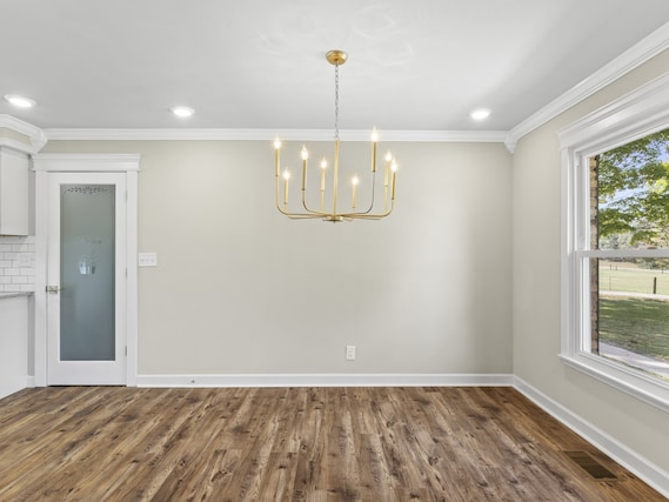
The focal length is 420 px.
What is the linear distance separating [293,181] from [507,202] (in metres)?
2.10

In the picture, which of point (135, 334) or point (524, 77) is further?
point (135, 334)

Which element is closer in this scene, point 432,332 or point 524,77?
point 524,77

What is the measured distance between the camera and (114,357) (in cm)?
405

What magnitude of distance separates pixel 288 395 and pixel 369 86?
2.68m

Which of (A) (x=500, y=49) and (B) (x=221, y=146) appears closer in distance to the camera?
(A) (x=500, y=49)

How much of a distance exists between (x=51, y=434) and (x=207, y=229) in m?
2.01

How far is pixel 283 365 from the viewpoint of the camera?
4067mm

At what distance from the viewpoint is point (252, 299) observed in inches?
161

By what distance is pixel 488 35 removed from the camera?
7.48ft

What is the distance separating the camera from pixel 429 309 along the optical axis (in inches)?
161

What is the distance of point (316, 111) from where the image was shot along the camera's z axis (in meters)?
3.49

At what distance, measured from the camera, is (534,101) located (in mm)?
3269

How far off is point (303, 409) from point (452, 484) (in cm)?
143

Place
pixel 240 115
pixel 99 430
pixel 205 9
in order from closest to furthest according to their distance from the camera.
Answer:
pixel 205 9 < pixel 99 430 < pixel 240 115

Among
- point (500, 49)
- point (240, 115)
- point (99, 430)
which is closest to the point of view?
point (500, 49)

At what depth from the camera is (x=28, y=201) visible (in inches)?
159

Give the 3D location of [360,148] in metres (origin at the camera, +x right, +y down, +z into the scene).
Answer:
(0.25, -1.00, 4.11)

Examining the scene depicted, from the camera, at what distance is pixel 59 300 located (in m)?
4.05

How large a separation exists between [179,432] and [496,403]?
257 centimetres

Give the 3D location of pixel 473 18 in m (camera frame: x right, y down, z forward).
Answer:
(0.69, -1.16, 2.11)

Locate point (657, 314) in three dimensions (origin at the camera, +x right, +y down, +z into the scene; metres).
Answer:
(1.89, 0.37, 2.46)

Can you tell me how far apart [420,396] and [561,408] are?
1.12 metres
